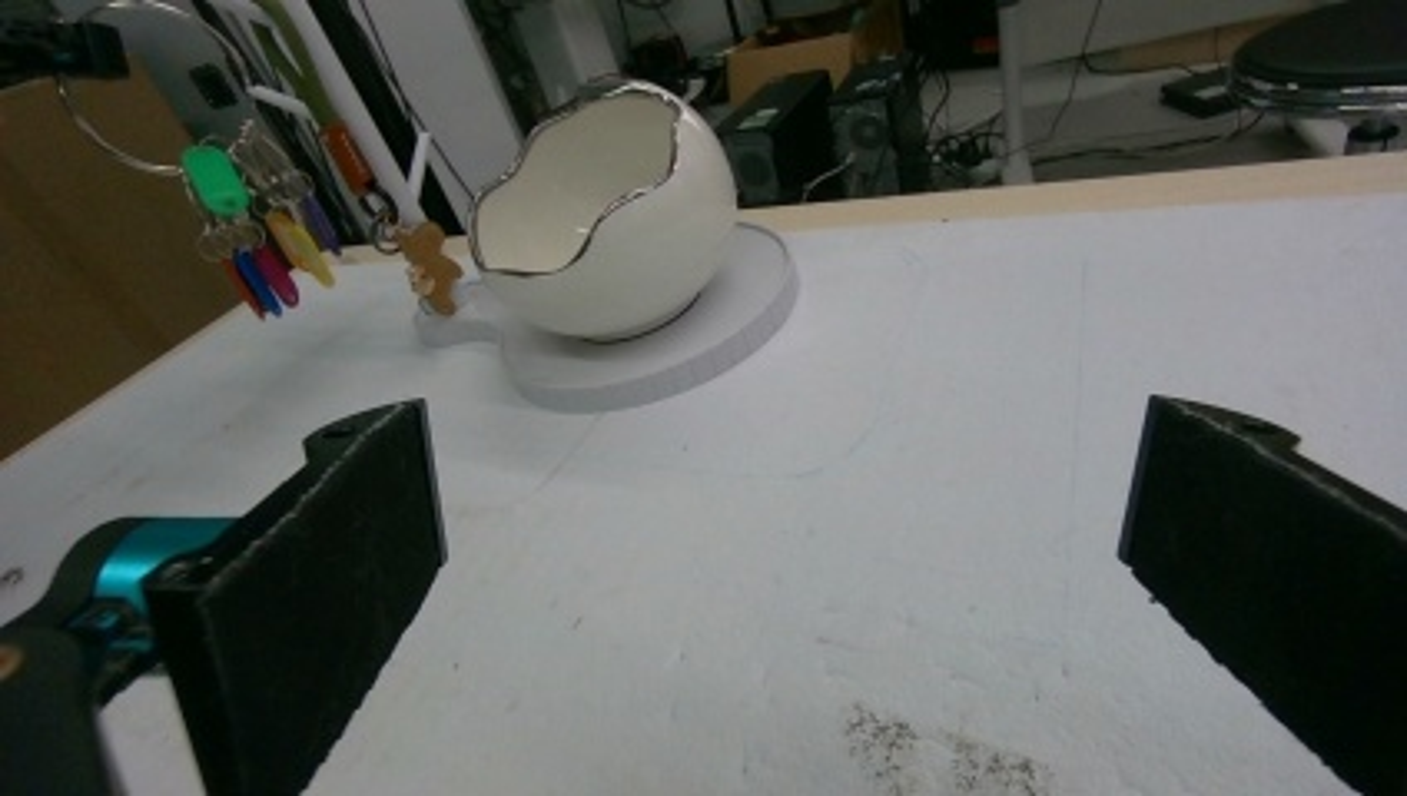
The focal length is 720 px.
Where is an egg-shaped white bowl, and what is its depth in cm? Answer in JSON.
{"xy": [602, 220], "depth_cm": 29.9}
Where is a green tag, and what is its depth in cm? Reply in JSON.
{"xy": [217, 184], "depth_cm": 38.5}
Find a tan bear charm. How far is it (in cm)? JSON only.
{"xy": [433, 273], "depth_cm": 43.0}
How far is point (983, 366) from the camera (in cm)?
28.9
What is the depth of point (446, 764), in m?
0.217
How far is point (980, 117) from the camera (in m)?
2.082
